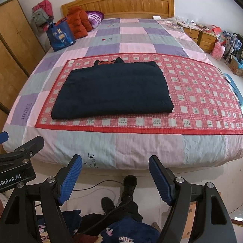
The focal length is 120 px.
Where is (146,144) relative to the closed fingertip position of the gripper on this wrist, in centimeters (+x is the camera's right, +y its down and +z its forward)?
(11.2, 5.6, 36.1)

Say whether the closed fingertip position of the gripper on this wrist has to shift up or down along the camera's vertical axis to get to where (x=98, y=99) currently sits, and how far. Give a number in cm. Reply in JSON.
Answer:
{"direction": "up", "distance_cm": 15.9}

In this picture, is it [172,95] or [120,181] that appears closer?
[172,95]

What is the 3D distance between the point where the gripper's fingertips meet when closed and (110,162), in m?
0.379

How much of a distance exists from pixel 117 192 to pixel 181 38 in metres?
1.771

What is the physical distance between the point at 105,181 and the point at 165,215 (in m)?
0.587

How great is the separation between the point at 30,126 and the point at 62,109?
11.36 inches

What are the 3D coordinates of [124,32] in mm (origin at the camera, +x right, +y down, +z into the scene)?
(52, -1088, 1087)

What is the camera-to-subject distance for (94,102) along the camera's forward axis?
0.584 metres

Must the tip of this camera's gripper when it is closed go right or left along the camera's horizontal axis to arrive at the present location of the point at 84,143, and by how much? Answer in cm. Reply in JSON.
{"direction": "left", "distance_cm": 16.8}

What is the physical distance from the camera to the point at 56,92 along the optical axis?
27.26 inches

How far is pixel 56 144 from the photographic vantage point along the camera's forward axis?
514 millimetres

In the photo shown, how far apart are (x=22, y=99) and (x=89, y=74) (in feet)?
2.252

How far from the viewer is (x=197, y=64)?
2.459 ft

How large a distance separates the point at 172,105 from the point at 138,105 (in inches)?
6.86

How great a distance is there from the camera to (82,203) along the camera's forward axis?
73.8cm

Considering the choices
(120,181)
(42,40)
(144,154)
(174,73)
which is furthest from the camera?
(42,40)

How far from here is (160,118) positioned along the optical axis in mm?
541

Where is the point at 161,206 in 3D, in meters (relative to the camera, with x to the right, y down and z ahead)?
(0.329, 0.667, 0.687)

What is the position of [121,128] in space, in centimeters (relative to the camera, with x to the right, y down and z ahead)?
(-0.1, 3.2, 52.9)

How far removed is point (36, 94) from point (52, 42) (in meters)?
0.782

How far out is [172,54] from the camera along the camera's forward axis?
31.86 inches

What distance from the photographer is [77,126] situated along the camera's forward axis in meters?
0.549

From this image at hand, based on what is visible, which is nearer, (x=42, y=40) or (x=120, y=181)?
(x=120, y=181)

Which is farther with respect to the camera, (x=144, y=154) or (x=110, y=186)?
(x=110, y=186)

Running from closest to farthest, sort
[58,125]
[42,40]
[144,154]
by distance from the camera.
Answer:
1. [144,154]
2. [58,125]
3. [42,40]

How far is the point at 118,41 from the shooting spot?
963 millimetres
